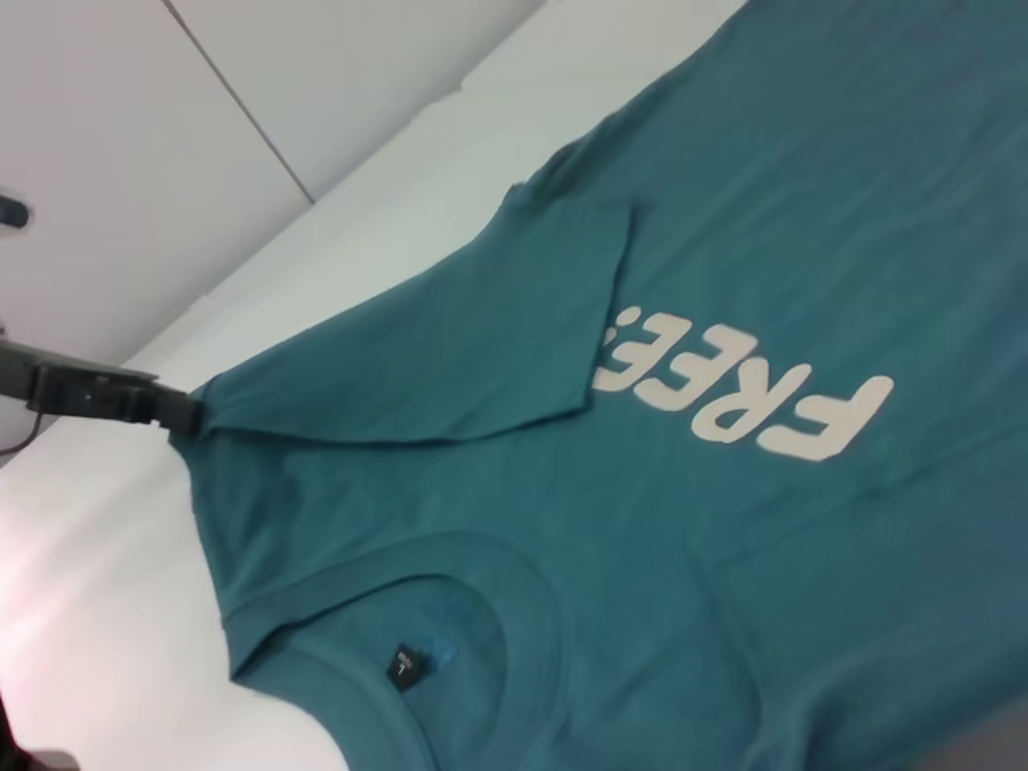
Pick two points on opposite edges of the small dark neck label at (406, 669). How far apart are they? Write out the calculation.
True size ≈ 1.5 cm
Edge pixels: (398, 687), (416, 651)
Size in the image = sqrt((416 - 398)^2 + (687 - 651)^2) = 40 px
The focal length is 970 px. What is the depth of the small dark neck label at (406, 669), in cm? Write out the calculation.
Distance from the camera = focal length * true size / size in the image = 970 * 1.5 / 40 = 36.4 cm
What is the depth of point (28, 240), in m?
0.83
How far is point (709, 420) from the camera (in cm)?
40.4
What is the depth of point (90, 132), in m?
0.84
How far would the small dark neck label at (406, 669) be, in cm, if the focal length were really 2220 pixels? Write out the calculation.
Distance from the camera = focal length * true size / size in the image = 2220 * 1.5 / 40 = 83.2 cm
